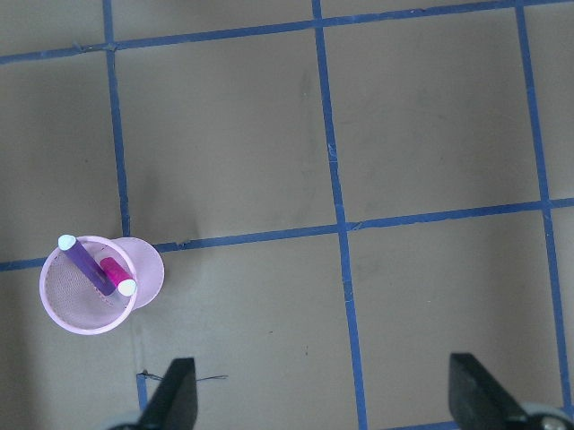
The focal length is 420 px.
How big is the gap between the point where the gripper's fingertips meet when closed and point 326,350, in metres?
0.334

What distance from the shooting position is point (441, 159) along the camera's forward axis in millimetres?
483

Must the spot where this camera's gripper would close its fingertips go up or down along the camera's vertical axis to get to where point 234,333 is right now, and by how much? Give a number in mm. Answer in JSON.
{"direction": "down", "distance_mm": 78}

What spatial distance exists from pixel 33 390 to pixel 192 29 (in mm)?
455

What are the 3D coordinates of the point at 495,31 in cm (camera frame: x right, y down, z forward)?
(24.2, -21.5, 48.6)

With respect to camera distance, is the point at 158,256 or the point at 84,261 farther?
the point at 158,256

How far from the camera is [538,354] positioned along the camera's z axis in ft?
1.574

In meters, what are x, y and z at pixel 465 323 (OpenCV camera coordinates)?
(0.204, 0.125, 0.480)

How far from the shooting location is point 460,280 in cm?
48.1

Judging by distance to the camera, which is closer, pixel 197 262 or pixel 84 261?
pixel 84 261

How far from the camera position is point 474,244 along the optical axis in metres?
0.482

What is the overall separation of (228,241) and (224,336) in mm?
109

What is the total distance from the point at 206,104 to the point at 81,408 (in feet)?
1.242

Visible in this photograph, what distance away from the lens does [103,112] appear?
48.2 cm

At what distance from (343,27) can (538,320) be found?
408 mm

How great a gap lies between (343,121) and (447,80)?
131mm

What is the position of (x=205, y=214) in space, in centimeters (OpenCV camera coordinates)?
(-9.6, -0.1, 48.0)

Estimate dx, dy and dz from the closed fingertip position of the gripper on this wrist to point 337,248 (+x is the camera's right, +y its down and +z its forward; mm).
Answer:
(44, -19, 320)

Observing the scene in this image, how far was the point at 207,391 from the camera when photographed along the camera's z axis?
476 millimetres

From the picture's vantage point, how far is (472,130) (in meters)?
0.484

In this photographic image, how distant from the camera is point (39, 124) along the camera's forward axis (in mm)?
481

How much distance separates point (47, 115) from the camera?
48.1 cm

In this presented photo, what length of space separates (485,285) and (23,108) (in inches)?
22.51

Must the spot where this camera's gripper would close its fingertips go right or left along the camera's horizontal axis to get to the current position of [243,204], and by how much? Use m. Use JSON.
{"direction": "left", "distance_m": 0.064}

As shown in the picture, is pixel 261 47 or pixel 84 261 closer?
pixel 84 261
